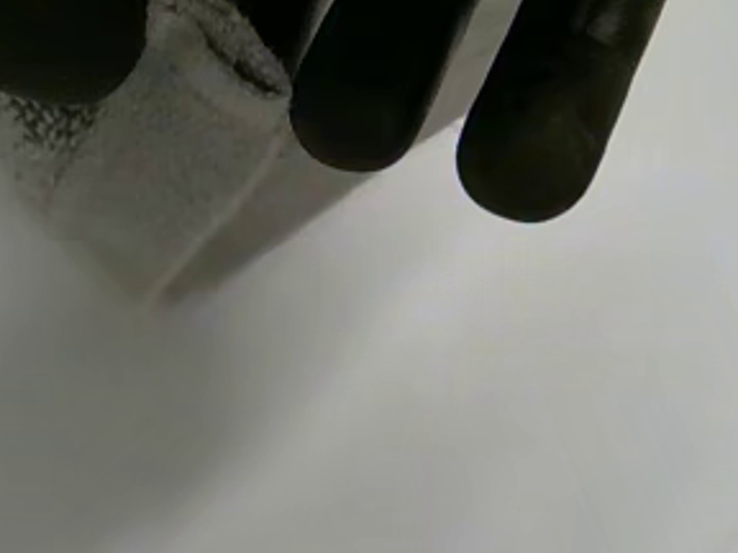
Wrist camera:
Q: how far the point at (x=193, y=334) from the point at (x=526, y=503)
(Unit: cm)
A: 11.6
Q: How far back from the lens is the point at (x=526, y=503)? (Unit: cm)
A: 31.5
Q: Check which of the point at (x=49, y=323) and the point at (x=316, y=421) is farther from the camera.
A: point at (x=316, y=421)
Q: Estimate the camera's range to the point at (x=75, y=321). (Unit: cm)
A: 24.6
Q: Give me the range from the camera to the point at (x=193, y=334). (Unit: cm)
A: 26.6
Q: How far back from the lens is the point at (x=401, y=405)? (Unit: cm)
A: 29.8
